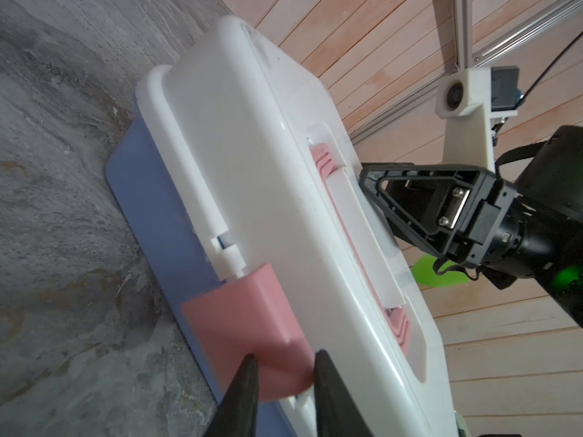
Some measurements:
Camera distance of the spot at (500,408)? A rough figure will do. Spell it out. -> Fifty-seven centimetres.
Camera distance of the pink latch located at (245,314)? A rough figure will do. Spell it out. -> Nine centimetres.
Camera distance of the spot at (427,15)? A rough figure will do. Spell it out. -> Sixty centimetres.
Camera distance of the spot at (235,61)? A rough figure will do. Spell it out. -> Ten centimetres.
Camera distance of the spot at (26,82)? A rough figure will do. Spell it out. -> Fifteen centimetres.
